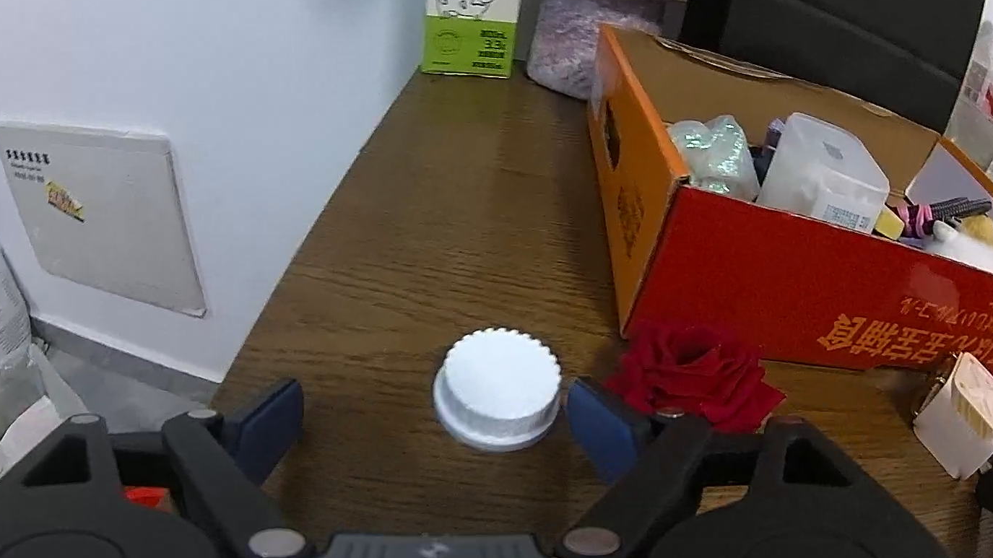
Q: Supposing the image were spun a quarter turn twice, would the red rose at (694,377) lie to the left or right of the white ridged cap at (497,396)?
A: left
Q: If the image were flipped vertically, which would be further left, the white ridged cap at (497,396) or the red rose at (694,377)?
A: the white ridged cap
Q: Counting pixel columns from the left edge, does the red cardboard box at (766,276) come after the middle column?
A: yes
